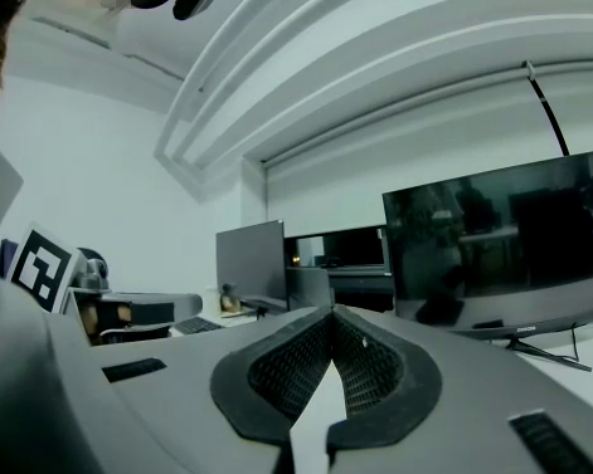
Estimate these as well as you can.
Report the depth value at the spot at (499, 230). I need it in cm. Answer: 24.5 centimeters
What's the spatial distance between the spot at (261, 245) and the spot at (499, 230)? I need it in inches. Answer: 31.2 inches
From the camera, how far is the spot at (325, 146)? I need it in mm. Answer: 1036 millimeters
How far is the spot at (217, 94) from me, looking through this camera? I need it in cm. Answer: 93.7 centimeters
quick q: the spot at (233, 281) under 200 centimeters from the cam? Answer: Yes
